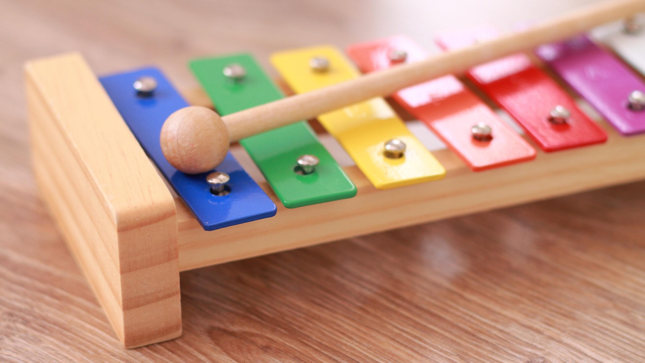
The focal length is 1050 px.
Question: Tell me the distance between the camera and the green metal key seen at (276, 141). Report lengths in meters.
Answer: ~0.406 m

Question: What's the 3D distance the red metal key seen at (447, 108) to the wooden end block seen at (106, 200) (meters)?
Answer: ~0.153 m

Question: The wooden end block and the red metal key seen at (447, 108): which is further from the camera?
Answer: the red metal key

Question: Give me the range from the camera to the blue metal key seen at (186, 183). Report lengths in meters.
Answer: ~0.377 m

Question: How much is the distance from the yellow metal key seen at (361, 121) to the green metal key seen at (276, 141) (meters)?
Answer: ~0.039 m

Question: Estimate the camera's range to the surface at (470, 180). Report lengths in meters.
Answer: ~0.415 m

